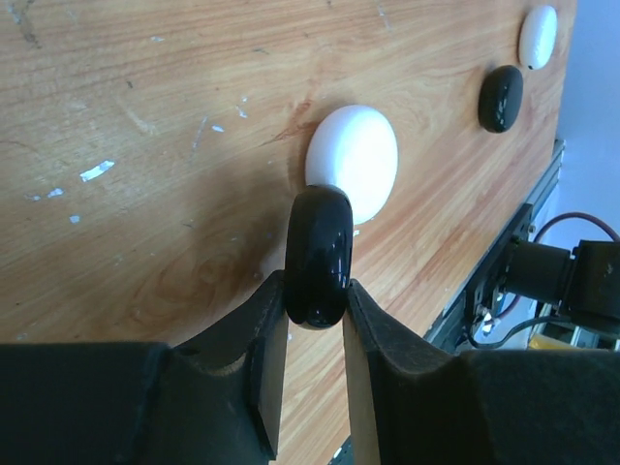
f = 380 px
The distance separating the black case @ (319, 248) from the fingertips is 4.2cm.
